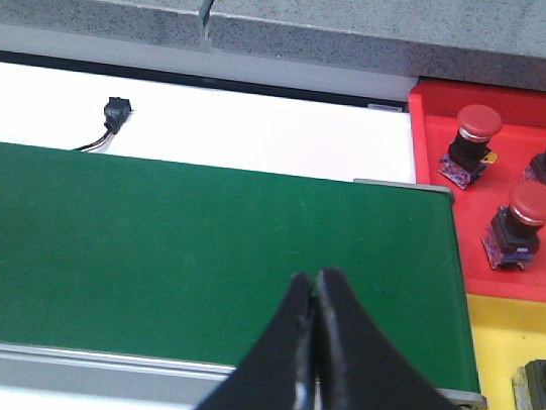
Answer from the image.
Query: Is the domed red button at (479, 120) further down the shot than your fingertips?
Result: no
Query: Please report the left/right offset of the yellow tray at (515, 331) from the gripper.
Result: 150 mm right
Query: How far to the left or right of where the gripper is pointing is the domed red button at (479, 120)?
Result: 139 mm right
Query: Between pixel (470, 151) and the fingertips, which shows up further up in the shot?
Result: pixel (470, 151)
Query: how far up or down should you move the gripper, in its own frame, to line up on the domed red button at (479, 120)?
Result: 36 mm down
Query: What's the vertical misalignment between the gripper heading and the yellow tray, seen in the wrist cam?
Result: 176 mm down
